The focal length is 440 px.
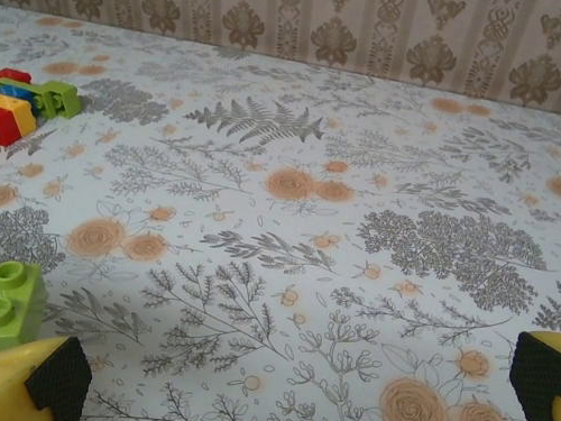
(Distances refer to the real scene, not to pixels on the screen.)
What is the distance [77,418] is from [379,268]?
0.902 feet

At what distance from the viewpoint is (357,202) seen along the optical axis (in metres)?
0.40

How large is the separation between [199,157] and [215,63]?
0.22 metres

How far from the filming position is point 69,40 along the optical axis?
63.2cm

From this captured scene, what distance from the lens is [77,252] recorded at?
34.0 cm

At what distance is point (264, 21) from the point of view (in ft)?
2.11

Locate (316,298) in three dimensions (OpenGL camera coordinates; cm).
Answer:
(2.7, -6.3, -32.0)

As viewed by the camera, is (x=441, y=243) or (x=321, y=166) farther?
(x=321, y=166)

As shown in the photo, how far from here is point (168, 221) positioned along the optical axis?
36.9 centimetres

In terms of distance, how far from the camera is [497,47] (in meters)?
0.56

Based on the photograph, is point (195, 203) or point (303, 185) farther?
point (303, 185)

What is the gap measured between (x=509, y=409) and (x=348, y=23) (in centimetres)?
51.5

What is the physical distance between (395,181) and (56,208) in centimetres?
30.7

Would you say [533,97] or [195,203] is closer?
[195,203]

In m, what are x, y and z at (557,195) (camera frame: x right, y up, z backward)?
(0.274, 0.014, -0.421)

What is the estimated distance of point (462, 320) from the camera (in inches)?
12.22

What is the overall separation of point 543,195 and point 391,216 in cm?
16.6

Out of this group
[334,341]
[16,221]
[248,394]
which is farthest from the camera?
[16,221]

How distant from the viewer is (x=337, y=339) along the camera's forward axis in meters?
0.29

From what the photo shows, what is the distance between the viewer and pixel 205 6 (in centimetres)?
65.7

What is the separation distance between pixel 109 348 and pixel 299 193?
0.20 meters

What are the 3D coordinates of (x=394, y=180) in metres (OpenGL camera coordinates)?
(0.112, 0.030, -0.426)

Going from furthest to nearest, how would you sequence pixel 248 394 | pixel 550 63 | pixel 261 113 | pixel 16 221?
pixel 550 63, pixel 261 113, pixel 16 221, pixel 248 394
